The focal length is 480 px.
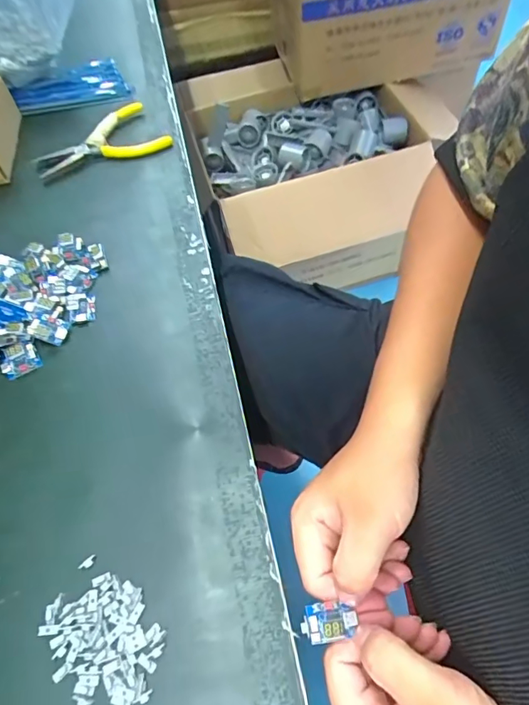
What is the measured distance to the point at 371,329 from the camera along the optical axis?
1.605 ft

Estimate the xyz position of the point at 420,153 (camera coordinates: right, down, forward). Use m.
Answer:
(0.338, -0.434, 1.043)

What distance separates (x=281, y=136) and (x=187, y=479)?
1073 mm

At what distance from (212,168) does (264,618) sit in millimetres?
1087

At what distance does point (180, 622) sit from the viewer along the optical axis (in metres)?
0.294

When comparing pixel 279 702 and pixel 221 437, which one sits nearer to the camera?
pixel 279 702

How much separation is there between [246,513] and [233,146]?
3.543ft

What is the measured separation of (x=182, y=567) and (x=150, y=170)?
42.4 centimetres

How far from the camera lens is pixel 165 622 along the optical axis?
294mm

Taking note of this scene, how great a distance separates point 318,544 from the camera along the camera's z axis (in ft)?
1.028

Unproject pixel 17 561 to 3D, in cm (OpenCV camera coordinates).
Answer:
(-16.2, 13.8, 31.5)

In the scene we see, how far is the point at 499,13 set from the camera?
111.0 centimetres

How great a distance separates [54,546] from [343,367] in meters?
0.299

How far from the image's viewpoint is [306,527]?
31.7cm

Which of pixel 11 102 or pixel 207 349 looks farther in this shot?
pixel 11 102

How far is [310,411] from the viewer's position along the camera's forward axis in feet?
1.585

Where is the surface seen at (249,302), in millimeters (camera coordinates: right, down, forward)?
(-15, -52, 495)

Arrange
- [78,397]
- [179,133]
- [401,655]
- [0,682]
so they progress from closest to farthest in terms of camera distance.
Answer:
[401,655], [0,682], [78,397], [179,133]

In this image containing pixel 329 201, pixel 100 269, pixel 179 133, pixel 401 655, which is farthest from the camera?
pixel 329 201

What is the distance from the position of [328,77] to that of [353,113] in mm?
102

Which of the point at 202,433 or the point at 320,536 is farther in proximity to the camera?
the point at 202,433

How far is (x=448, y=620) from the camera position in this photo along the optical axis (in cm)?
31.7

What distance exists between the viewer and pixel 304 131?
116.1 cm
